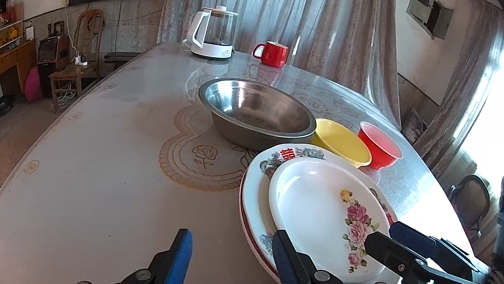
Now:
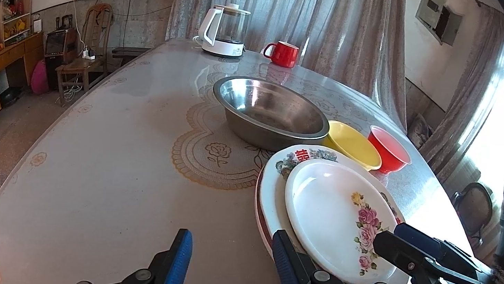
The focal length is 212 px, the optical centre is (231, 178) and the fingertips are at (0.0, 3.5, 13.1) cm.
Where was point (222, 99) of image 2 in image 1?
[208, 102]
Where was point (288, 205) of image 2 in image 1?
[272, 204]
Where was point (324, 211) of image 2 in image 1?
[311, 209]
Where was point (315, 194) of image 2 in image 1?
[301, 192]
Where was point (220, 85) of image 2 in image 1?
[206, 87]
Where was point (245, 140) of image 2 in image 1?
[232, 141]
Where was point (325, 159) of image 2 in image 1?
[312, 157]
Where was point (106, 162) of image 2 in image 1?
[96, 167]
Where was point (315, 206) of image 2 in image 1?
[301, 204]
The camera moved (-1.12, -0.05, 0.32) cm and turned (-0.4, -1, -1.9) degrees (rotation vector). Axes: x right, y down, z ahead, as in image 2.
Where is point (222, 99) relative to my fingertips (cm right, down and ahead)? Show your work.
Same point in image 1: (208, 102)
Lens distortion: small
Corrected for the turn = (208, 102) rotated by (0.4, 1, 1.9) degrees = (214, 100)
Shift in x = 214 - 222 = -8 px, too small to triangulate
Depth by eye: about 25.1 cm
Right of the camera: about -1.0 cm
Down from the camera: about -9.7 cm
From the fingertips = (right, down, depth) - fingertips = (-1.0, -9.7, 25.1) - (0.0, 3.5, 13.1) = (-1.0, -13.2, 12.0) cm
Between the fingers? no
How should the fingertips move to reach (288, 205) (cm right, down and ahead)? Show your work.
Same point in image 1: (272, 204)
Lens distortion: too large to triangulate
Depth by eye: about 17.4 cm
Right of the camera: about 4.9 cm
Down from the camera: about 2.3 cm
From the fingertips = (right, down, depth) - fingertips = (4.9, 2.3, 17.4) - (0.0, 3.5, 13.1) = (4.9, -1.2, 4.3) cm
Between the fingers? no
